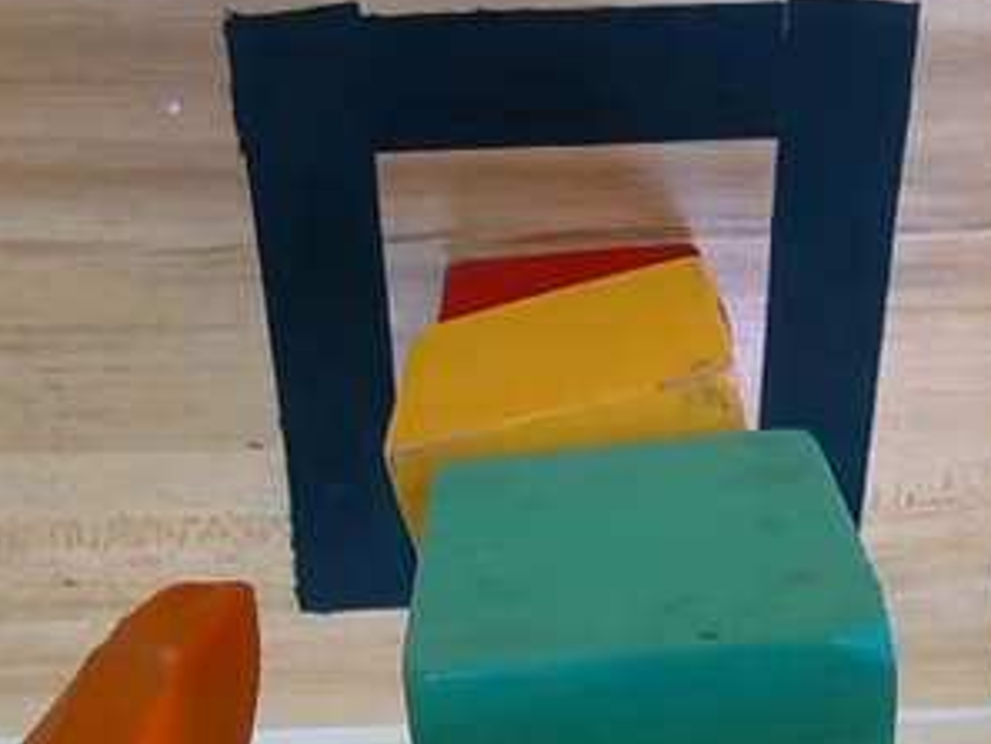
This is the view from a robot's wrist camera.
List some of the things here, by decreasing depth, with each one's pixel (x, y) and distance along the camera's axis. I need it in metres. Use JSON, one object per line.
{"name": "red block", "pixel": [488, 281], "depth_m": 0.204}
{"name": "yellow block", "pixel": [635, 355], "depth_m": 0.145}

